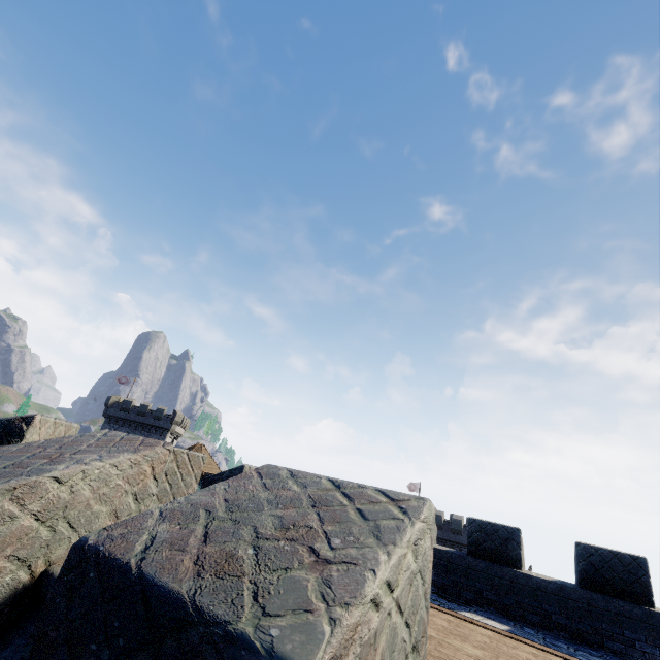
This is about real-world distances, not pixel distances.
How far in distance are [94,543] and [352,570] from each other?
46.5 inches

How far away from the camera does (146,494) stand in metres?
3.04

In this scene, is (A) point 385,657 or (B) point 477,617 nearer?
(A) point 385,657

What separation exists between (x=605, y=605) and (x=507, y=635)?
2.81 metres

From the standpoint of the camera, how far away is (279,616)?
42.2 inches

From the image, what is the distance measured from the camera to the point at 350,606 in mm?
1118

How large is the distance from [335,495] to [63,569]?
1346 mm

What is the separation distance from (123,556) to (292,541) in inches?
28.1

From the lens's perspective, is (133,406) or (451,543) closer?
(451,543)

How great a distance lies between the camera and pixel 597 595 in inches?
301

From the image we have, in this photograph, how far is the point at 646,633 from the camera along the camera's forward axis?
23.1 feet

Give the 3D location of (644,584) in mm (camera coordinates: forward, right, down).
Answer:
(7555, 7189, 5819)

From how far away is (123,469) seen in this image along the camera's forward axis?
288 cm

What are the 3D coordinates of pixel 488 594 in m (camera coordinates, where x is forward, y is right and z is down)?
(8.55, 4.10, 6.85)

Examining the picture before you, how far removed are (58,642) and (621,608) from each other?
10.9m

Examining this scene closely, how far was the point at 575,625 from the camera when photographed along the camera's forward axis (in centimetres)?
759

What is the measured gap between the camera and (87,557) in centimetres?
144

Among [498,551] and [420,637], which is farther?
[498,551]

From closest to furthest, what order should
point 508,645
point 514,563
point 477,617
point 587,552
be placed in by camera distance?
point 508,645 → point 477,617 → point 587,552 → point 514,563

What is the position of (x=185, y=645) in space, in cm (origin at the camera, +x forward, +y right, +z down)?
(105, -46, 100)

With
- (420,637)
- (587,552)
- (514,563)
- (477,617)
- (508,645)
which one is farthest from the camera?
(514,563)

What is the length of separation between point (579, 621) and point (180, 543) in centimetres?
1054

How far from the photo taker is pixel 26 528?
2318 millimetres
